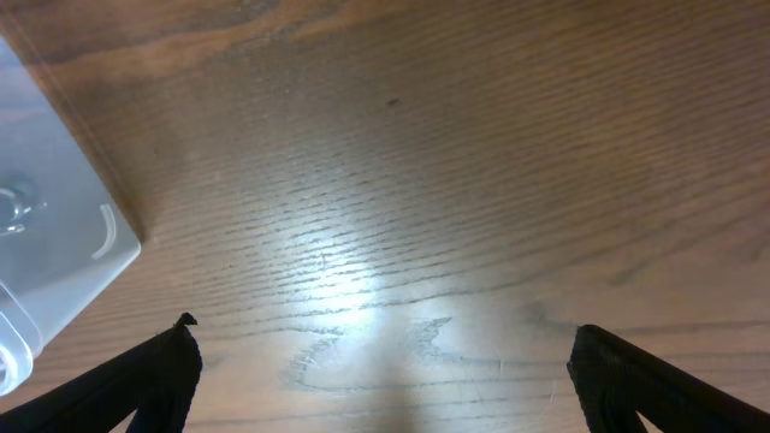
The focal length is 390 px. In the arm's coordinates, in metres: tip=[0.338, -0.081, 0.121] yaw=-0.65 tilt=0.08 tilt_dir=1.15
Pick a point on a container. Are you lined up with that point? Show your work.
Container: at (67, 238)
Spot straight below the gripper: (387, 194)
Error right in the image ≈ -0.199 m
Error up in the image ≈ -0.033 m
Image right, in the arm's axes = (cos(yaw), sin(yaw)) = (cos(-0.65), sin(-0.65)) = (0.796, -0.605)
Image up, in the arm's axes = (-sin(yaw), cos(yaw)) = (0.605, 0.796)
Move = error right × image right + error up × image up = -0.199 × (0.796, -0.605) + (-0.033) × (0.605, 0.796) = (-0.178, 0.094) m
New position = tip + move = (0.338, -0.081) + (-0.178, 0.094) = (0.160, 0.013) m
Distance to move = √((-0.178)² + 0.094²) = 0.201 m
Lined up (within 0.02 m)? 0.201 ≥ 0.02, so no
